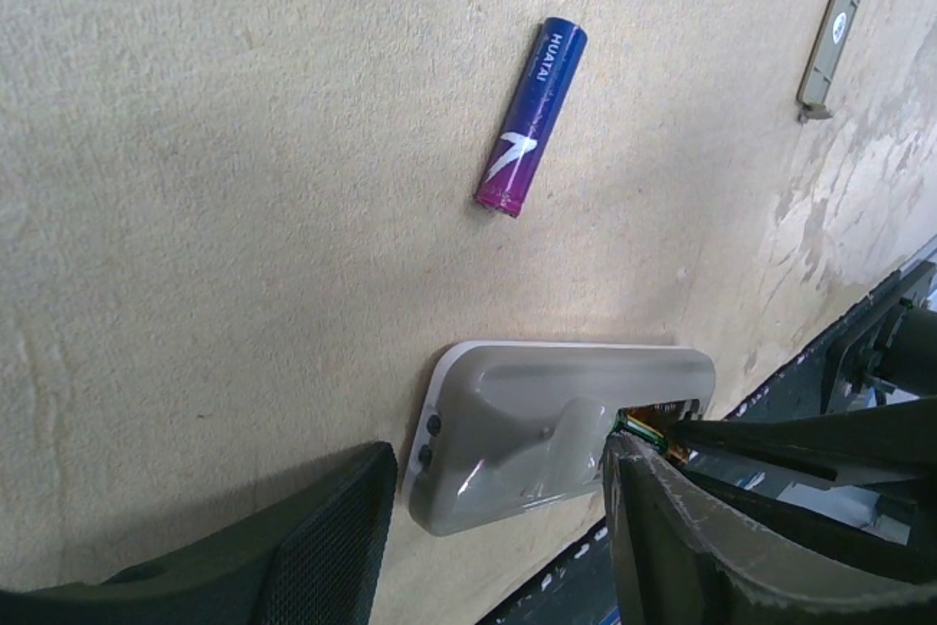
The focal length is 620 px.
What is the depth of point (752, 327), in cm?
29.5
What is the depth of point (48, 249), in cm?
8.7
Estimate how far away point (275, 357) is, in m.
0.119
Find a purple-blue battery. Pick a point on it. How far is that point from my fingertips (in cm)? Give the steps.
Where the fingertips would meet: pixel (505, 445), depth ~ 14.8 cm
Purple-blue battery: pixel (553, 64), depth ~ 13.3 cm
Forward = object depth - fingertip depth = 13.3 - 14.8 = -1.5 cm
Right of the fingertips ~ 1.1 cm
Down from the fingertips ~ -8.5 cm
Straight-line distance = sqrt(forward**2 + right**2 + down**2) = sqrt((-1.5)**2 + 1.1**2 + (-8.5)**2) = 8.7 cm
